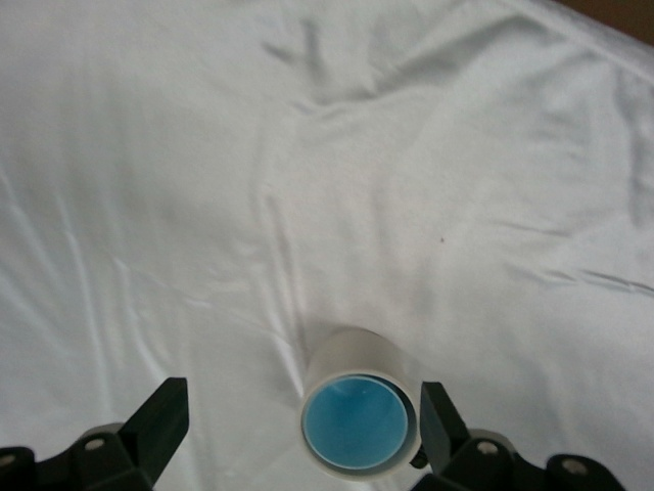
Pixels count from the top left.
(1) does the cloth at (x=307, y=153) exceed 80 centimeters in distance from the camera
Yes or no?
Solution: no
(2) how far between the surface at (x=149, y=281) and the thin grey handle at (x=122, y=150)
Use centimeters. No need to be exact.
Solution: I can't tell, because I don't see any thin grey handle.
